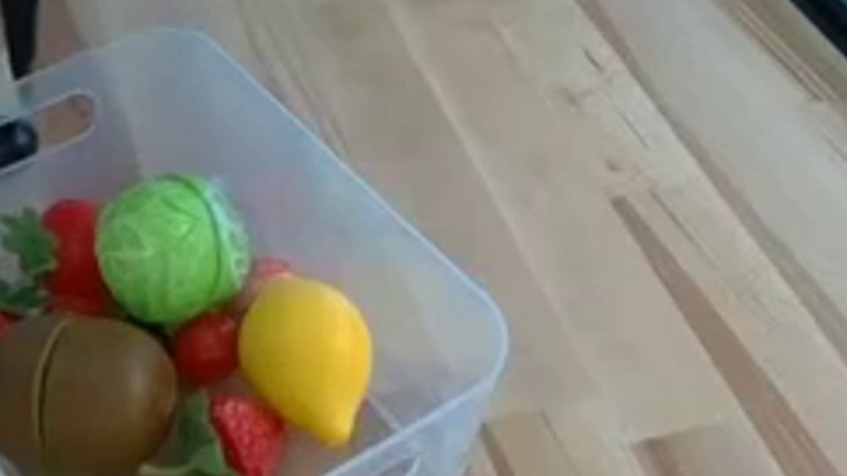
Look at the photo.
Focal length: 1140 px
- Please work out how wide the yellow lemon seen at (x=306, y=355) is. Measure in cm. Format: JSON
- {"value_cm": 4.2}
- What is the depth value of the yellow lemon seen at (x=306, y=355)? Measure in cm. Format: JSON
- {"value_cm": 32.8}
